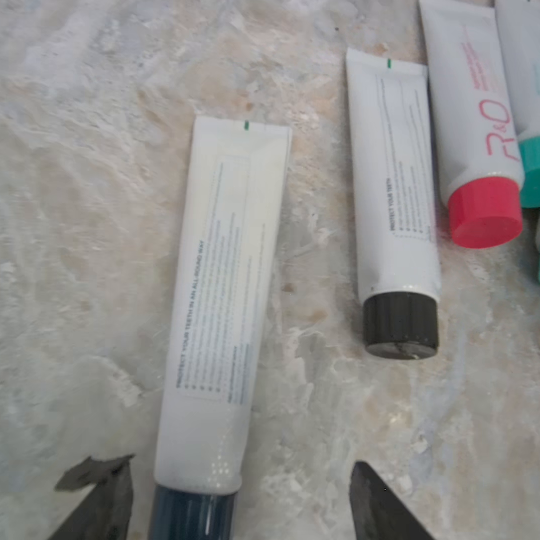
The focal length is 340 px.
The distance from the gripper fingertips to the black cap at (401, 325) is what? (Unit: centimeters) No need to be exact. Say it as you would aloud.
Seven centimetres
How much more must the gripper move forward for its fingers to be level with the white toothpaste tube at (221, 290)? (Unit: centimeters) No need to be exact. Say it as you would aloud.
Five centimetres
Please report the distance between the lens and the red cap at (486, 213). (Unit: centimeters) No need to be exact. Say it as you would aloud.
Fourteen centimetres
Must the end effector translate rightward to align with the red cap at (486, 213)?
Yes
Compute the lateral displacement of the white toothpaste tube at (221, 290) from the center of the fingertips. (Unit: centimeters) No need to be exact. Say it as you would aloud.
Left: one centimetre
